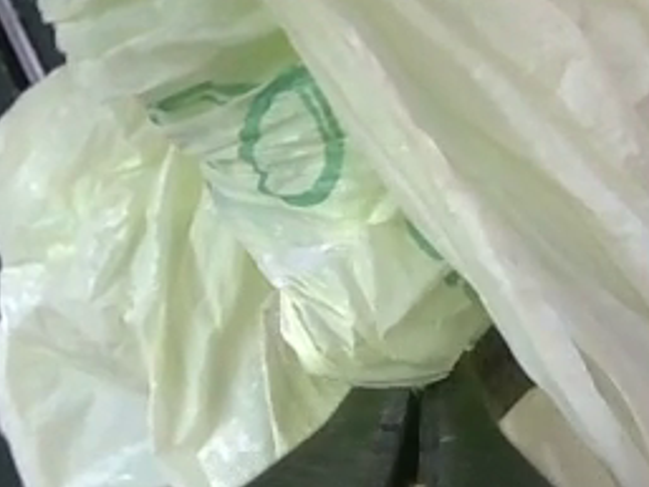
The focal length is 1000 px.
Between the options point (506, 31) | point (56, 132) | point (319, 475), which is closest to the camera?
point (319, 475)

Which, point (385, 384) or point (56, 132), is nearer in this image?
point (385, 384)

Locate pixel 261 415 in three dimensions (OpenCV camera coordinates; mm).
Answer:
(-9, 26, 152)

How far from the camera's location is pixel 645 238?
114 mm

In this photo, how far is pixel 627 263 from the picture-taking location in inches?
4.54

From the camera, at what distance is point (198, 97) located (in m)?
0.124

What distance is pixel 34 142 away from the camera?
0.546 feet

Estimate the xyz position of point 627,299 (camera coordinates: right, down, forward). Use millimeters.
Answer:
(36, 7, 116)

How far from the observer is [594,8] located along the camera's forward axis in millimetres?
152

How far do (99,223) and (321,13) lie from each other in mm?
68

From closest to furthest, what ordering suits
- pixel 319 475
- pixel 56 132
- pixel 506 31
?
pixel 319 475
pixel 506 31
pixel 56 132

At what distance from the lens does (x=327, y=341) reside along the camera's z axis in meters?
0.121

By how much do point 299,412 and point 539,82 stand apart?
2.38 inches

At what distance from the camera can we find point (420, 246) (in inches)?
4.61

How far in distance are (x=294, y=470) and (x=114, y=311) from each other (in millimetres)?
72

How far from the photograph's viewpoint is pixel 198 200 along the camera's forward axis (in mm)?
150

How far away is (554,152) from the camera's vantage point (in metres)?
0.112

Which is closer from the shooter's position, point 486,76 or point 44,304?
point 486,76

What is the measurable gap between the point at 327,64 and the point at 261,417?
0.213ft

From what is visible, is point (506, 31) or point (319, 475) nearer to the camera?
point (319, 475)

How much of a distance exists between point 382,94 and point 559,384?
36mm

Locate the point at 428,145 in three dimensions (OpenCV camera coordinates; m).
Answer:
(0.011, -0.010, 0.103)

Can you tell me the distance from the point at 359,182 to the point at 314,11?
0.022m
